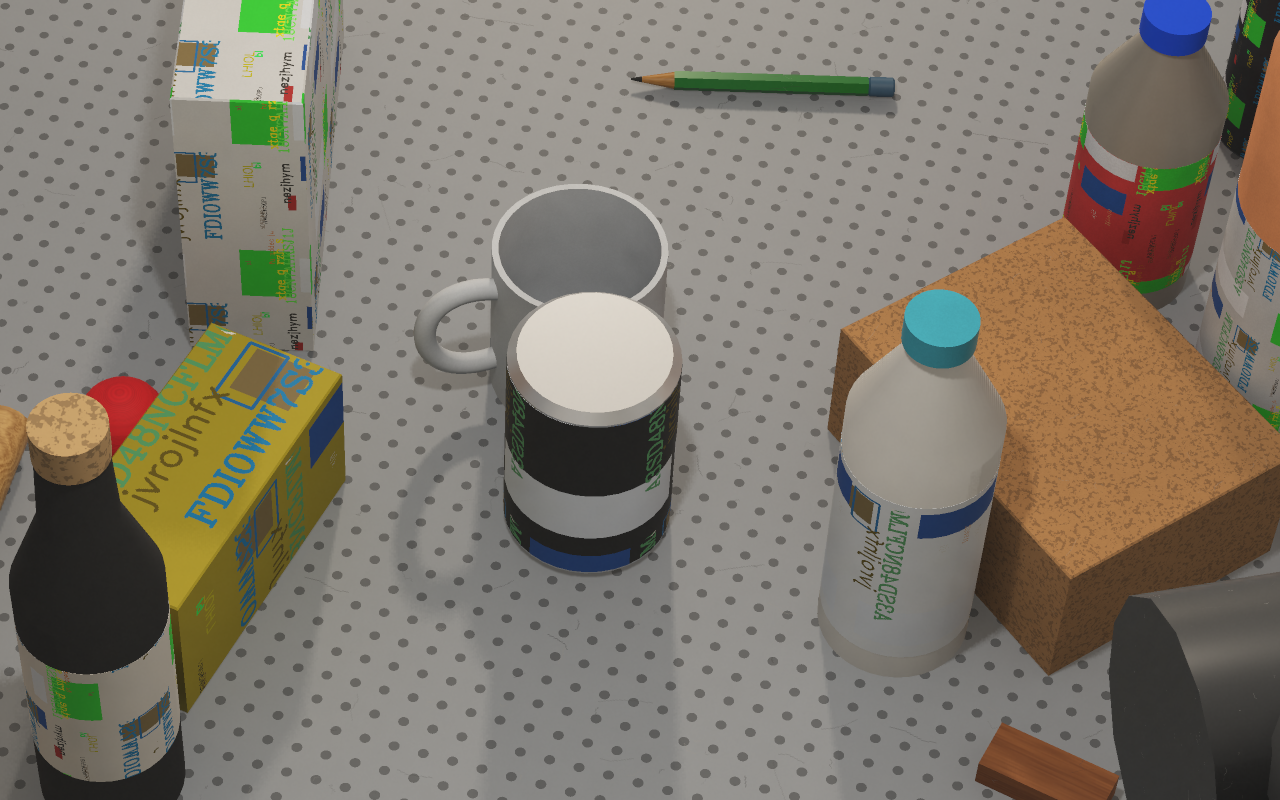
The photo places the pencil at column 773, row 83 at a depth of 5.7 feet.
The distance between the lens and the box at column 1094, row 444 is 4.9 feet.
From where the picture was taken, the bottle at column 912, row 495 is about 4.6 feet away.
